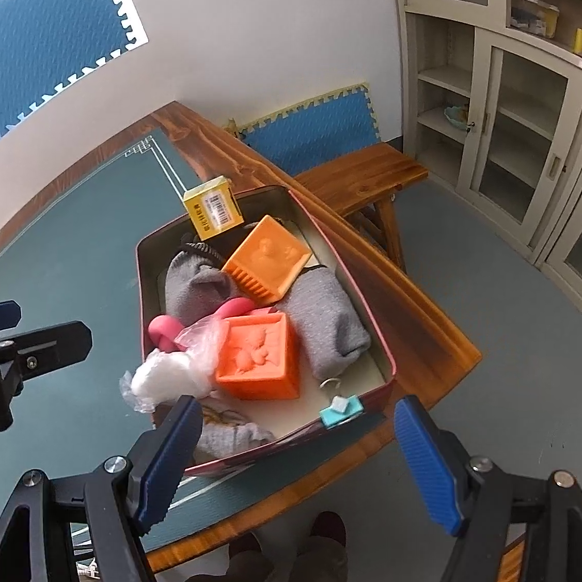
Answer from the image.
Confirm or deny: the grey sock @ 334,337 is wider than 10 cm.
no
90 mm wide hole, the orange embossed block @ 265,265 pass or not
yes
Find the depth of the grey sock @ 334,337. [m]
0.214 m
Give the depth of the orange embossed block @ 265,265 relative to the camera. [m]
0.259 m
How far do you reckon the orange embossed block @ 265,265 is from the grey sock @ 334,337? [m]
0.088 m
